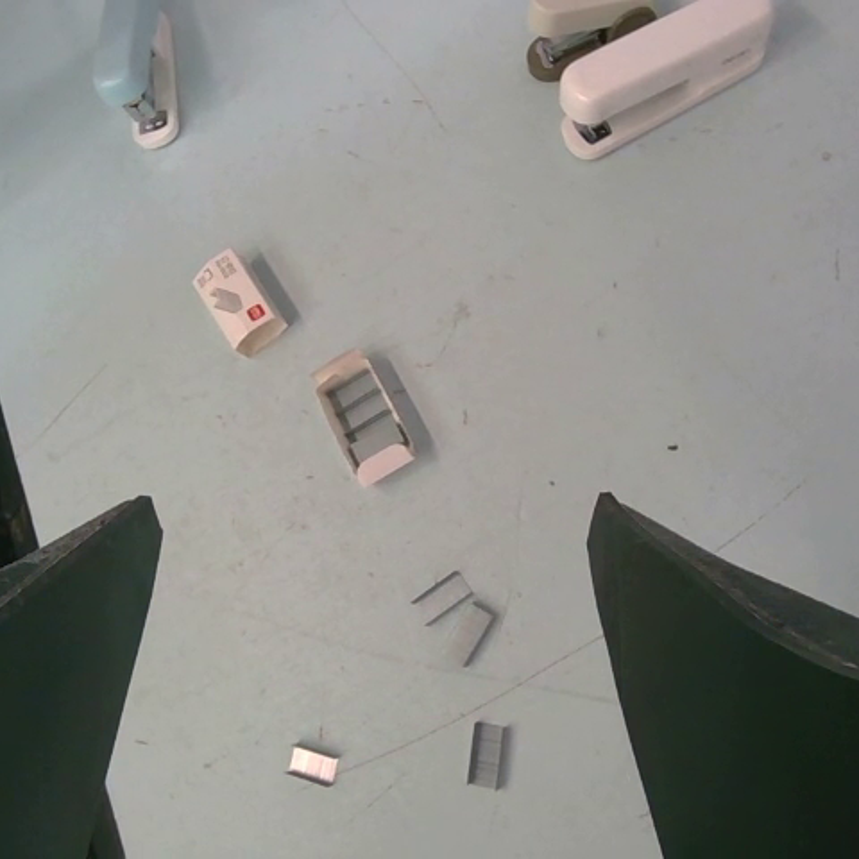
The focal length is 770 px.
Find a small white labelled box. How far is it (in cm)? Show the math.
Location: (247, 321)
Edge pixels: (208, 263), (266, 345)
Apparent size = sqrt((266 - 208)**2 + (345 - 263)**2) = 100 px
Actual size ~ 5.7 cm
Depth = focal length * actual size / apparent size = 770 * 5.7 / 100 = 43.9 cm
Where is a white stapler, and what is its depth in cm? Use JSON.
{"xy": [133, 58], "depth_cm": 44.9}
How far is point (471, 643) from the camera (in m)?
0.346
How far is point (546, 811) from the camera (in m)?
0.321
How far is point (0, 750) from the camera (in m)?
0.087
